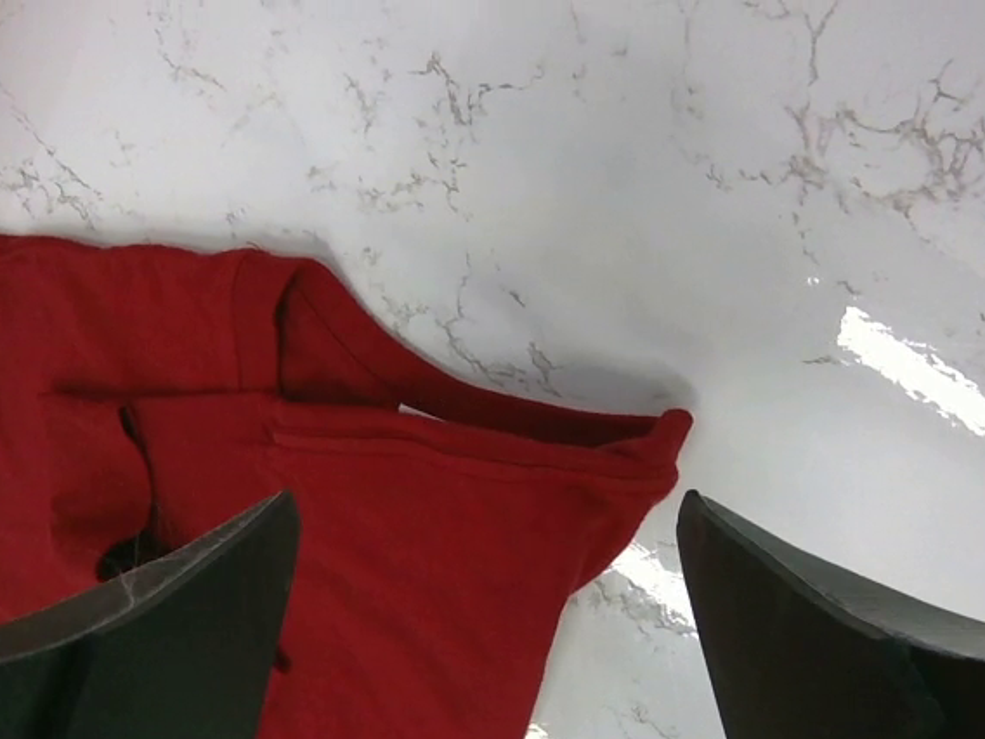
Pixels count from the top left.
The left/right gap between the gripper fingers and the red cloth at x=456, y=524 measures 1.1 cm left.
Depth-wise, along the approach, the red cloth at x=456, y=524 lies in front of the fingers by 4.5 cm.
